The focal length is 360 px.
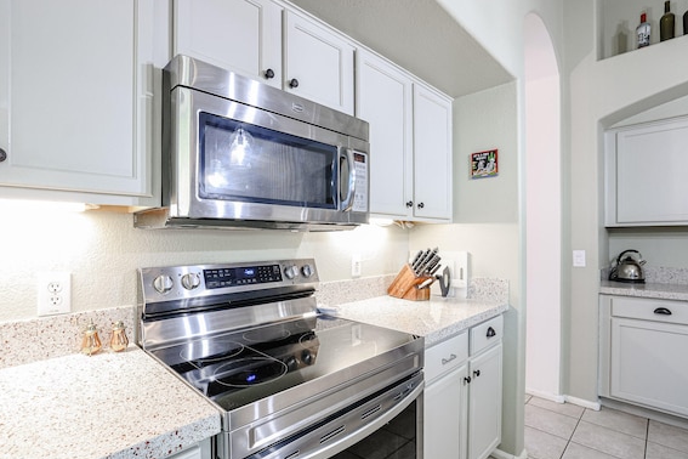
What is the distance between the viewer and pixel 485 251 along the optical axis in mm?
2137

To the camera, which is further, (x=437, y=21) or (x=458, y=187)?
(x=458, y=187)

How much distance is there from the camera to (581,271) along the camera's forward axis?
272cm

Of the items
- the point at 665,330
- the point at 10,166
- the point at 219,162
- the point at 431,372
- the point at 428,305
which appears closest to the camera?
the point at 10,166

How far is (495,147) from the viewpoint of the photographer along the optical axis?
2108 mm

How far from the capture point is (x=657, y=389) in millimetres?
2430

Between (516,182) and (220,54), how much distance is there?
162cm

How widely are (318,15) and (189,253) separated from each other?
105 centimetres

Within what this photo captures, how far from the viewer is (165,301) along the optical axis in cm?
122

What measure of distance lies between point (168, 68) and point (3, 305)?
0.80m

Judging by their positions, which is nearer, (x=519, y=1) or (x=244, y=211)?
(x=244, y=211)

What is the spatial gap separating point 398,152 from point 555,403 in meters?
2.36

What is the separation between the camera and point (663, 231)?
2879 millimetres

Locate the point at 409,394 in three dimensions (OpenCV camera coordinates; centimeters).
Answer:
(23, 58, 128)

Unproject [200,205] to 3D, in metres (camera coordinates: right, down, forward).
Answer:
(-0.40, -0.07, 1.01)

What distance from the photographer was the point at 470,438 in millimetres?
1701

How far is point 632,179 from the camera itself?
2768 millimetres

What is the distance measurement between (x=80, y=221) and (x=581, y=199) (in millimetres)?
3079

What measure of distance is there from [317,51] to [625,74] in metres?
2.43

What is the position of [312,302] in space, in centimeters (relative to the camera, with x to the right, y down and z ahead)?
(-14, 33, 164)

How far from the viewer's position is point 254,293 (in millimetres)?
1458

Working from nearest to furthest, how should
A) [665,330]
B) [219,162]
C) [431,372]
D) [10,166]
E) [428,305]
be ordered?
1. [10,166]
2. [219,162]
3. [431,372]
4. [428,305]
5. [665,330]

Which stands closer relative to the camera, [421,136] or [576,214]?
[421,136]
